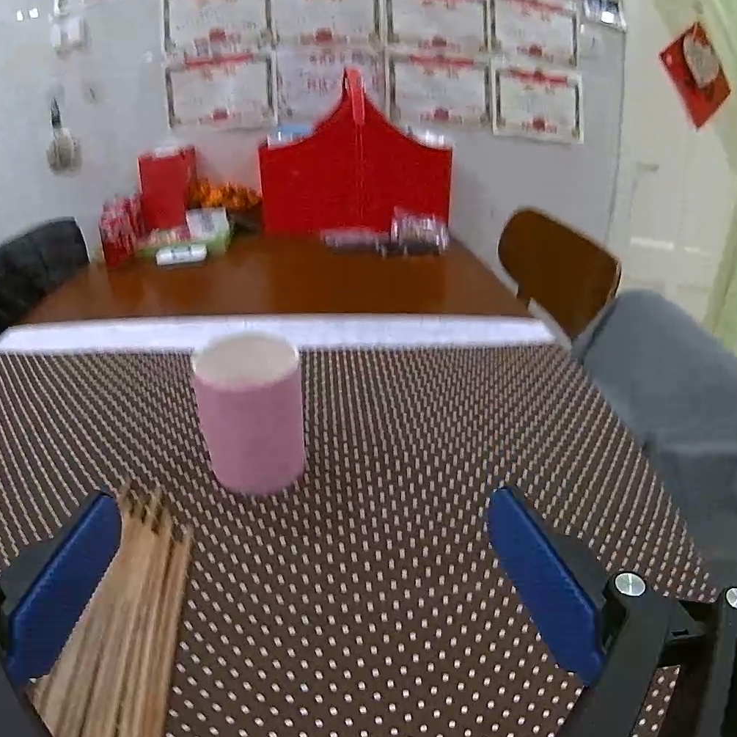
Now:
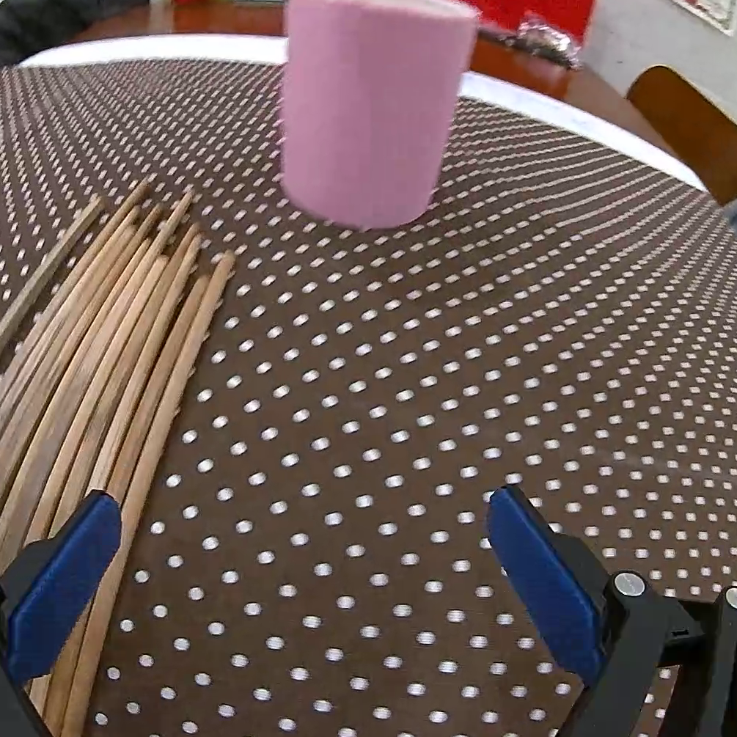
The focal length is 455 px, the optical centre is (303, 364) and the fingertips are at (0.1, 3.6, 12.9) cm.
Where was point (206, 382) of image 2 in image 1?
[191, 604]
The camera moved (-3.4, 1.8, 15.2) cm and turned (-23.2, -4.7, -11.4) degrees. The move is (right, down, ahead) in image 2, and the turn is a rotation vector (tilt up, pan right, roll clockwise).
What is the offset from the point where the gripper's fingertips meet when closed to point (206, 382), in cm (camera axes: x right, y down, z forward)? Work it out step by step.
Match in image 1: (191, 604)
Lens distortion: too large to triangulate
Depth by eye ≈ 15.5 cm
Right of the camera = (x - centre x) * depth / focal length = (206 - 303) * 15.5 / 455 = -3.3 cm
Down from the camera = (y - centre y) * depth / focal length = (382 - 364) * 15.5 / 455 = 0.6 cm
Offset = (right, down, depth) - fingertips = (-3.3, 0.6, 15.5) - (0.1, 3.6, 12.9) = (-3.4, -3.0, 2.6) cm
Between the fingers? no
